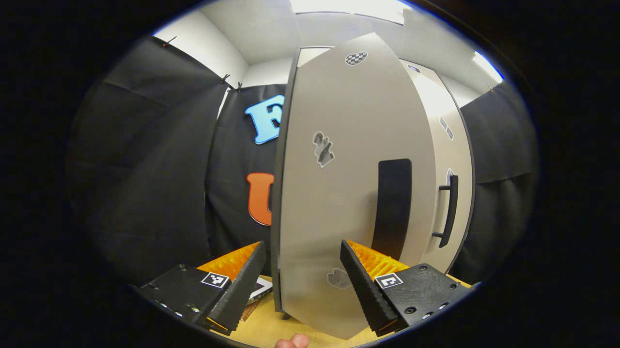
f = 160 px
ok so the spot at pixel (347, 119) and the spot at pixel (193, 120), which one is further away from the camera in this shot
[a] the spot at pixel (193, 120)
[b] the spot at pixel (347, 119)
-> [a]
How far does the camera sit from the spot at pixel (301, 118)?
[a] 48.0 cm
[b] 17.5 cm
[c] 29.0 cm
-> [c]
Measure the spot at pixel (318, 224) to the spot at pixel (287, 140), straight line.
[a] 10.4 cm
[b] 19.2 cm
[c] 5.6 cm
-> [b]
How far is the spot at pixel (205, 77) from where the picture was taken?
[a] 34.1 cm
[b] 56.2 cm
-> [b]
